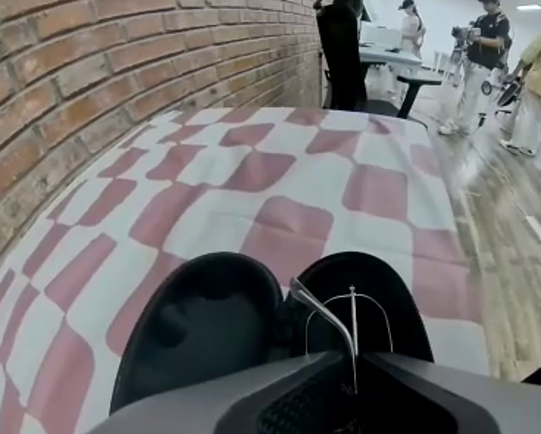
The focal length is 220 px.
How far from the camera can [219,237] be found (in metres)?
0.192

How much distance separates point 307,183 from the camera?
8.92 inches

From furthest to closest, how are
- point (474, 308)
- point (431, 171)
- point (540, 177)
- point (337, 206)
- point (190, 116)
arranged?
point (540, 177)
point (190, 116)
point (431, 171)
point (337, 206)
point (474, 308)

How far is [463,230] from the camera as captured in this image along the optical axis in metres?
0.927

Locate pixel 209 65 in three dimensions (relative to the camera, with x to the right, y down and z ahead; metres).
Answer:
(-0.210, -0.458, 0.653)

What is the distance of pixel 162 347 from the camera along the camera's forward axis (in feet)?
0.356

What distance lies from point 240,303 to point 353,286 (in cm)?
6.8

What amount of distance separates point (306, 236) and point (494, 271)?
1198 mm

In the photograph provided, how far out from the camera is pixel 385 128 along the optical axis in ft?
0.990

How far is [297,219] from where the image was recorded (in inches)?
7.52

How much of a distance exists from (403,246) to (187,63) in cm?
70.3

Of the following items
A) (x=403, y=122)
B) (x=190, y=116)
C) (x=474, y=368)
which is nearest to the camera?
(x=474, y=368)

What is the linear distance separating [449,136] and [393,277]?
2.634m

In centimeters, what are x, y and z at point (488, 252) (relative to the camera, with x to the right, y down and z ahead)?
(112.7, 16.5, 78.2)

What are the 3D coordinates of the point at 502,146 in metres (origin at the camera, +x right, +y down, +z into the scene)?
(2.482, -0.924, 1.571)

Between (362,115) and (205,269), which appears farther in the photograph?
(362,115)

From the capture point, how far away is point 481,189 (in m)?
1.147

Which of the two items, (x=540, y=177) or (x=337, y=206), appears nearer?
(x=337, y=206)

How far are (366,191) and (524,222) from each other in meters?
1.655

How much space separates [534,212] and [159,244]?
6.757 ft

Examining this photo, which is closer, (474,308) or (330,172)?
(474,308)

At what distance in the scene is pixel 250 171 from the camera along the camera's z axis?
25.9cm

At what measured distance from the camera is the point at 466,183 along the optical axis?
1215 millimetres
